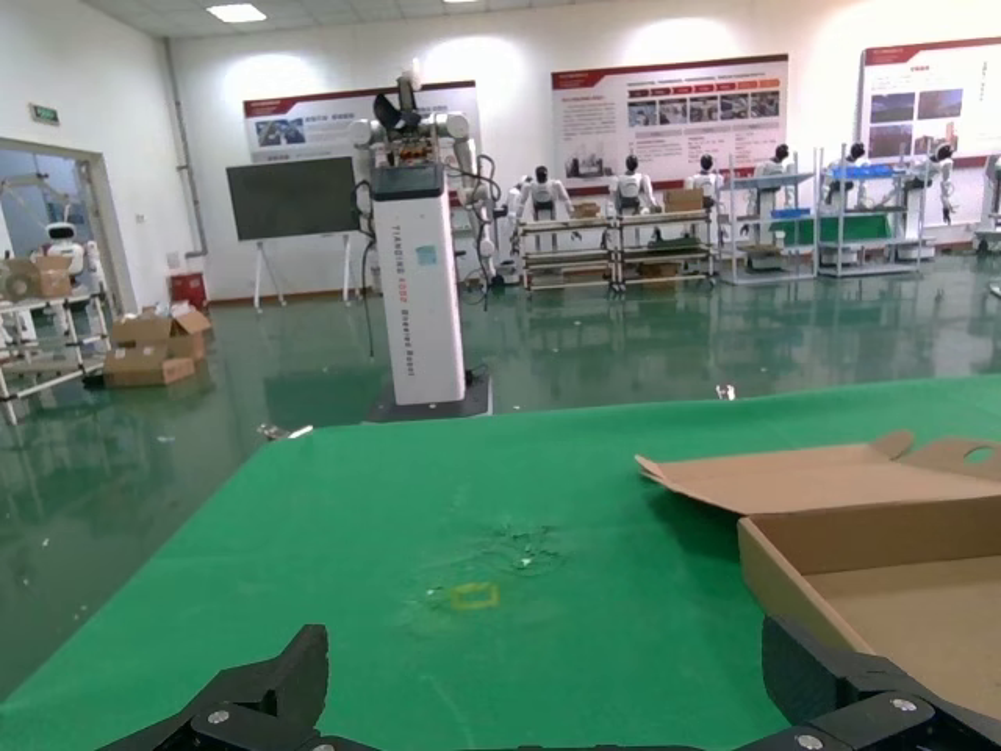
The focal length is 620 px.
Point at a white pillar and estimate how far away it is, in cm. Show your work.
Position in the image: (418, 276)
Opposite edges: (406, 166), (431, 403)
Span in pixels = √((431 − 406)² + (403 − 166)²) = 238 px
True span ≈ 108.6 cm
Distance = focal length × true span ÷ span in pixels = 620 × 108.6 ÷ 238 = 282.9 cm
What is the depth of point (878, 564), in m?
0.49
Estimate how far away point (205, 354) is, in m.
4.94
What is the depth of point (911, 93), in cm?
617.3
